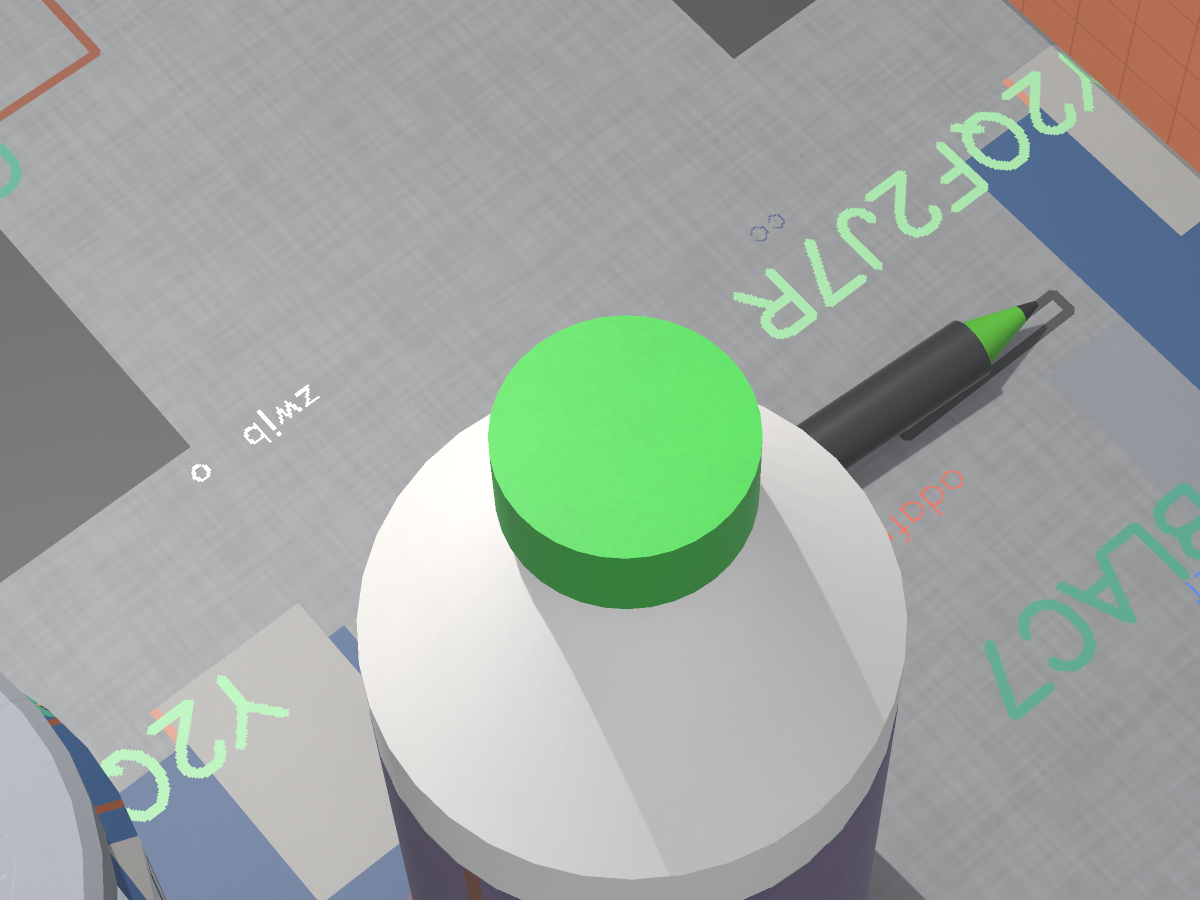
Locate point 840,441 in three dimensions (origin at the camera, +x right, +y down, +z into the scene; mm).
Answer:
(39, -1, 503)

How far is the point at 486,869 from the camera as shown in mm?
376

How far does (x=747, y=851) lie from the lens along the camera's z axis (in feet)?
1.20

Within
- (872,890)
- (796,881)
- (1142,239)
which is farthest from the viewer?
(1142,239)

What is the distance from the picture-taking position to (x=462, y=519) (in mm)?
363

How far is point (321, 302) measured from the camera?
529mm

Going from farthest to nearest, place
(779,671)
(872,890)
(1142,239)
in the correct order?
(1142,239), (872,890), (779,671)

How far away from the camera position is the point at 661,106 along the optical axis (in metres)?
0.55

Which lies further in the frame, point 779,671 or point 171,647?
point 171,647

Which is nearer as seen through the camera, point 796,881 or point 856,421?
point 796,881

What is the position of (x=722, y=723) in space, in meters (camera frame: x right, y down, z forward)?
(0.014, 0.032, 0.356)

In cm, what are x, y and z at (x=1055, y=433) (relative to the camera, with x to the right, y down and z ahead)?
(7.6, -0.3, 51.4)

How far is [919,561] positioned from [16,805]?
0.18 metres

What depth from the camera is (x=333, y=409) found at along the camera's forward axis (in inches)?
20.46

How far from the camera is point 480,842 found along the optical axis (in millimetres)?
368

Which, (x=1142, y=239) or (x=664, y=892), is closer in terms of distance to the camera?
(x=664, y=892)

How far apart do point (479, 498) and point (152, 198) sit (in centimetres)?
19.7

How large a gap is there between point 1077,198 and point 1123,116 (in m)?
0.02

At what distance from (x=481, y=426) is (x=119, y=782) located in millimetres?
132

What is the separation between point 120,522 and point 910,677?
0.13 metres

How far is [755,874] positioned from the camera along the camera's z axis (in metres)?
0.37

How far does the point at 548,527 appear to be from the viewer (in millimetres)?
332
